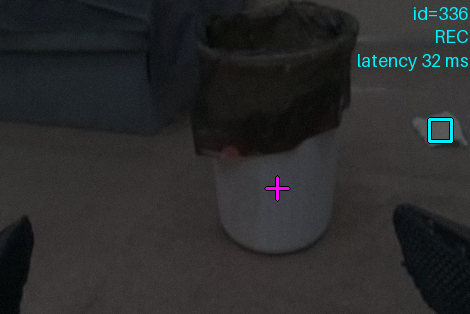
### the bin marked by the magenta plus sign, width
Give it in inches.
8.7in

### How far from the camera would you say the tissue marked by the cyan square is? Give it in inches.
36.6in

